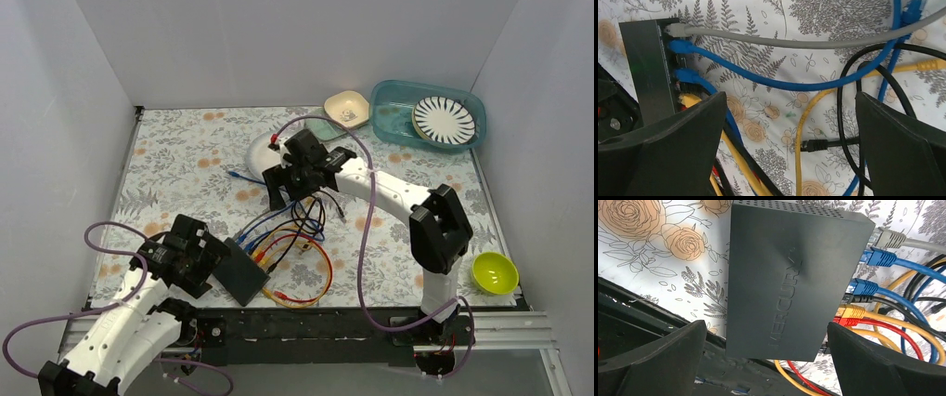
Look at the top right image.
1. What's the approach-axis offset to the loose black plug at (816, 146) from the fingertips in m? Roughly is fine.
0.02
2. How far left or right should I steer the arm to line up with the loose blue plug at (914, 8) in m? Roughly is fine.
0.10 right
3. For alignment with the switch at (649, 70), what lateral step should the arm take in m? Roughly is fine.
0.16 left
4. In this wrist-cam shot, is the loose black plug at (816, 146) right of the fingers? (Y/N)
Y.
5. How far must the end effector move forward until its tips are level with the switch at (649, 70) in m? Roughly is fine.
0.08
